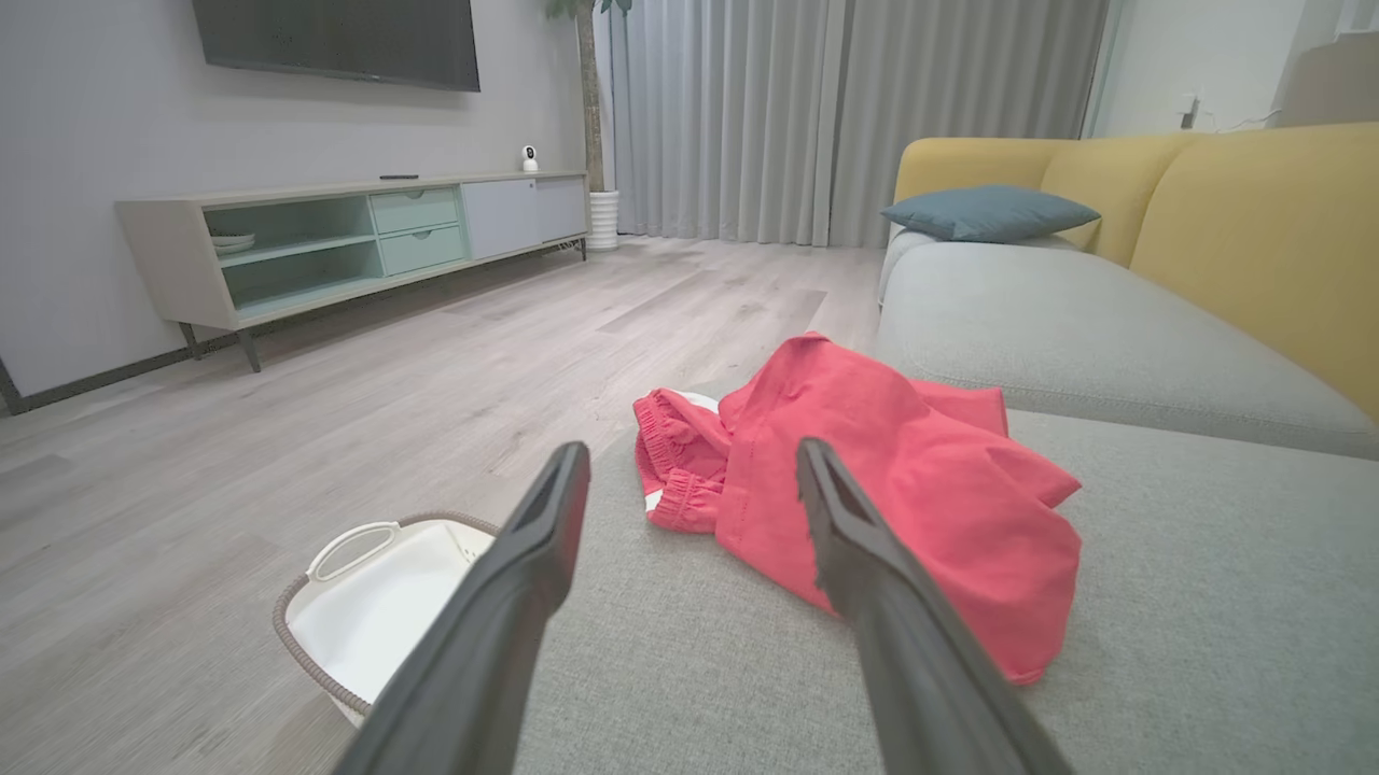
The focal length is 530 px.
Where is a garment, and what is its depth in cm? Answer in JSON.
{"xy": [917, 485], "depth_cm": 27.8}
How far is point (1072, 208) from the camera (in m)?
1.564
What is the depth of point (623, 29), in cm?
357.5
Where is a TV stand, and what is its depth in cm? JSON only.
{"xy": [354, 242], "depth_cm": 180.2}
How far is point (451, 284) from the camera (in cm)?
256.3
